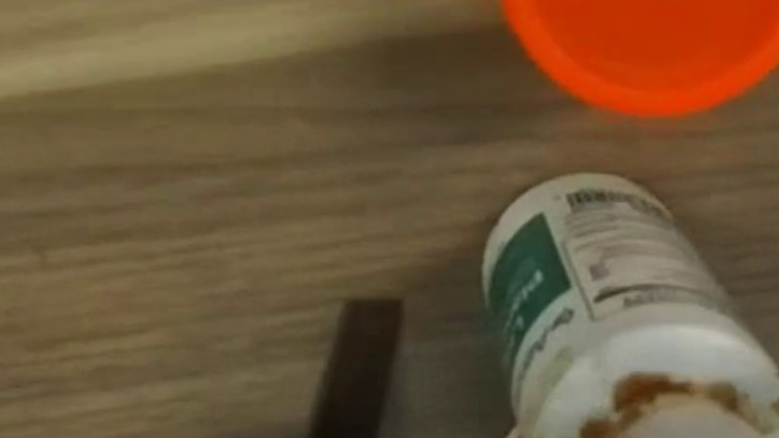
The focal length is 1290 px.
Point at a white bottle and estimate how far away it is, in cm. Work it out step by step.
Position in the image: (642, 377)
Opposite edges: (517, 425), (768, 357)
Span in the image = √((768 - 517)² + (425 - 357)²) = 260 px
True span ≈ 3.9 cm
Depth = focal length × true span / span in the image = 1290 × 3.9 / 260 = 19.4 cm
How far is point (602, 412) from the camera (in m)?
0.19
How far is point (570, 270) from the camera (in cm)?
21.7
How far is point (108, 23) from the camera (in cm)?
24.0
